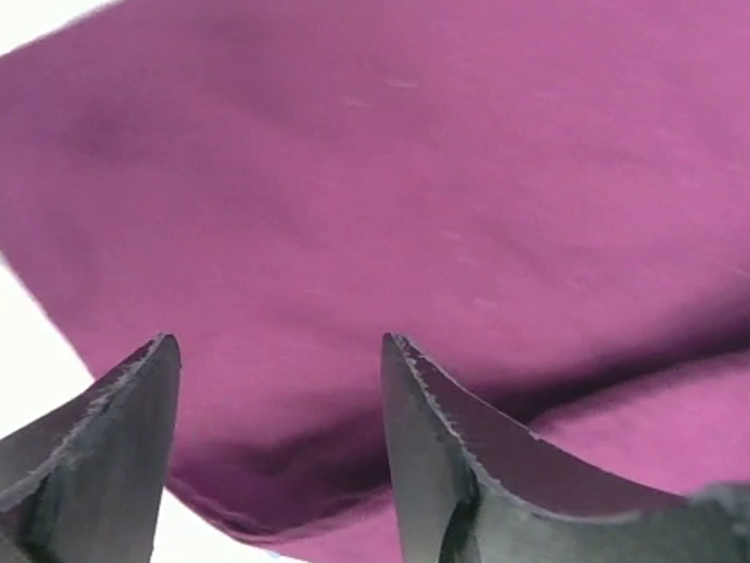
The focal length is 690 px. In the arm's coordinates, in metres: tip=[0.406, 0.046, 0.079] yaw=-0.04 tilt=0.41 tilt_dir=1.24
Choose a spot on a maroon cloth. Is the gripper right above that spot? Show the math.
Maroon cloth: pixel (529, 114)
Spot straight below the gripper: (263, 222)
Gap right in the picture: about 0.078 m
Gap up in the picture: about 0.030 m
Picture right, in the arm's axes = (cos(yaw), sin(yaw)) = (cos(-0.04), sin(-0.04)) = (0.999, -0.040)
Picture up, in the arm's axes = (-sin(yaw), cos(yaw)) = (0.040, 0.999)
Move = gap right * picture right + gap up * picture up = 0.078 * (0.999, -0.040) + 0.030 * (0.040, 0.999) = (0.079, 0.027) m
Goal = tip + move = (0.406, 0.046) + (0.079, 0.027) = (0.485, 0.073) m
Length of the move = sqrt(0.079^2 + 0.027^2) = 0.083 m
Lined up (within 0.02 m)? 0.083 >= 0.02, so no
